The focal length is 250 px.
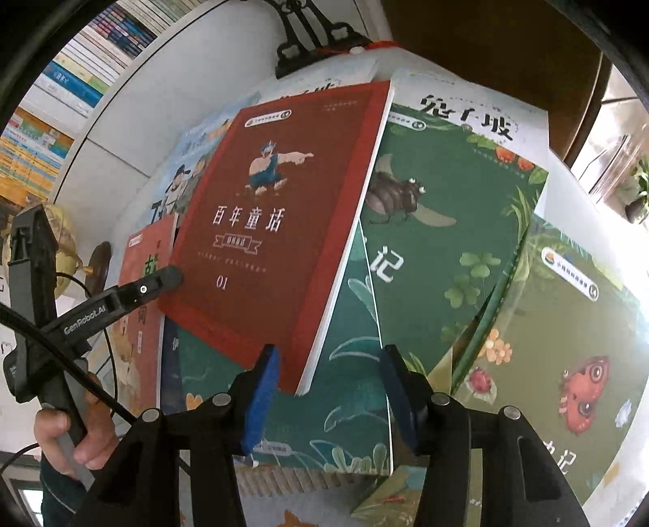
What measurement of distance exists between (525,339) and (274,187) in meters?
0.185

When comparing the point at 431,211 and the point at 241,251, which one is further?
the point at 241,251

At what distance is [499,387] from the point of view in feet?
0.344

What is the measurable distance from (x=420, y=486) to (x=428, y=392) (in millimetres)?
86

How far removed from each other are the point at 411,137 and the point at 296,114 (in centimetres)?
9.6

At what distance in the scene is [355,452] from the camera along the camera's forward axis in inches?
4.53

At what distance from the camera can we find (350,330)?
0.131 m

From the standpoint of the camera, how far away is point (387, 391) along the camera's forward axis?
10.2 centimetres

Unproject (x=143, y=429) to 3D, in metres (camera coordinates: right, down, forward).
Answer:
(-0.058, 0.045, 0.053)

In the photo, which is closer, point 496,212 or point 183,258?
point 496,212

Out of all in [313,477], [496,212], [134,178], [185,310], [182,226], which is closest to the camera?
[496,212]

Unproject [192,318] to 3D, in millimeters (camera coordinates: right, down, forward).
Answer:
(-103, 24, 169)

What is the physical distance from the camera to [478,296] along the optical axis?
11.5 cm

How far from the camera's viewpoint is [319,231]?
139 millimetres

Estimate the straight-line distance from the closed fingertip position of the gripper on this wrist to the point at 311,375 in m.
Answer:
0.015

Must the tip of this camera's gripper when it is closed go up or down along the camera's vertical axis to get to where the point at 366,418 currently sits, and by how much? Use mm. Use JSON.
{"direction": "down", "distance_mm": 33}

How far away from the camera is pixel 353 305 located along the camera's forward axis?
0.436 ft

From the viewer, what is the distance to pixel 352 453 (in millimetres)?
116

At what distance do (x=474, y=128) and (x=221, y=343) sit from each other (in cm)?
25.3

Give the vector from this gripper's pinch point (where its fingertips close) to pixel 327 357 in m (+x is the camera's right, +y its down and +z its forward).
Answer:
(-0.001, 0.002, 0.003)

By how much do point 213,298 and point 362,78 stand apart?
0.247 m

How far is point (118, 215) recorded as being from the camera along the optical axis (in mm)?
375

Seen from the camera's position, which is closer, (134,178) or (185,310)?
(185,310)

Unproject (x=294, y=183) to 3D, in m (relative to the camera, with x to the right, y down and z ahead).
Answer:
(-0.022, -0.068, 0.154)

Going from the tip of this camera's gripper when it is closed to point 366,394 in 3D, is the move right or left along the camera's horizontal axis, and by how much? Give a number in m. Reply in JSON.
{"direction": "right", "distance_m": 0.019}

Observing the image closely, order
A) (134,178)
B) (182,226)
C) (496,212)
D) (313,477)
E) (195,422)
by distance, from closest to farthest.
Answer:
(195,422), (496,212), (313,477), (182,226), (134,178)

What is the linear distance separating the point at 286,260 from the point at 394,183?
0.274 ft
